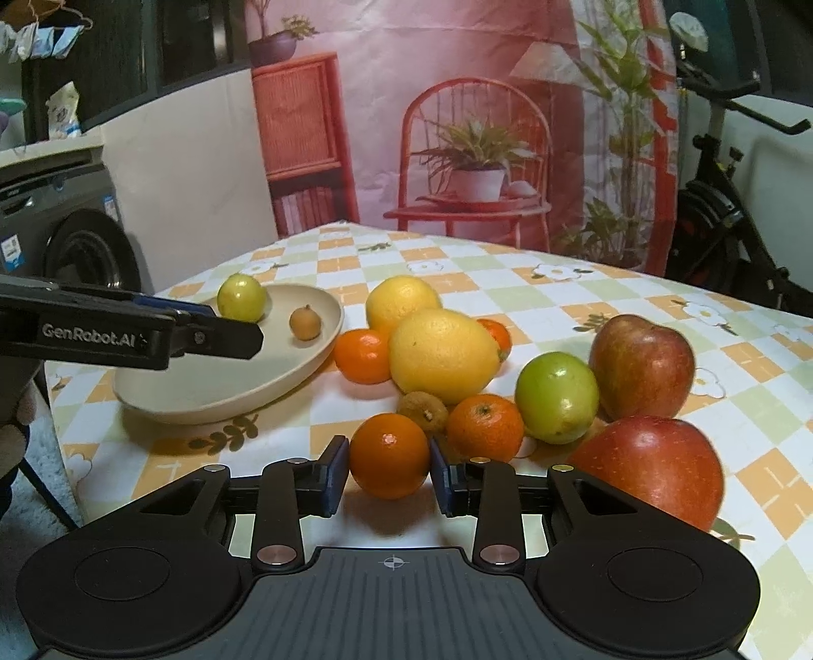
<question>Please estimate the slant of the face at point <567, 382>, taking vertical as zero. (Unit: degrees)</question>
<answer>63°.</answer>
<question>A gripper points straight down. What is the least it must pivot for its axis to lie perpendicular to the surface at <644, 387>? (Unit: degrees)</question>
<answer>70°.</answer>
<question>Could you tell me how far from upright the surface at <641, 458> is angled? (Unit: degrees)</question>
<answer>70°.</answer>
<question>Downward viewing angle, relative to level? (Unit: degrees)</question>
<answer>28°.</answer>
